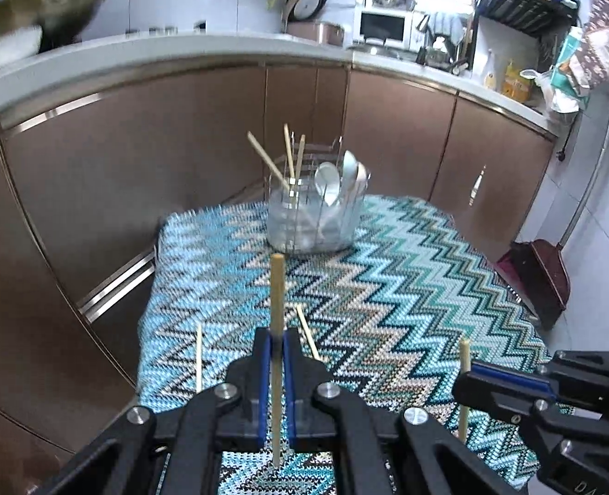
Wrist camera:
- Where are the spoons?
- In the wire utensil holder
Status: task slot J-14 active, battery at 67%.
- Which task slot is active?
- The active task slot is J-14.
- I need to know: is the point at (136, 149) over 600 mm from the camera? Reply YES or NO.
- NO
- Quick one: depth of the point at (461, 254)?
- I'd say 492 mm.
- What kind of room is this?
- A kitchen
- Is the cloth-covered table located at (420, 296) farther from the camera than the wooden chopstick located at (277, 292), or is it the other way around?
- The cloth-covered table, by depth.
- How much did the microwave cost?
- Can't tell from the photo
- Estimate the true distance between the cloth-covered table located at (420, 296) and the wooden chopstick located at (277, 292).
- About 335 mm, straight-line.
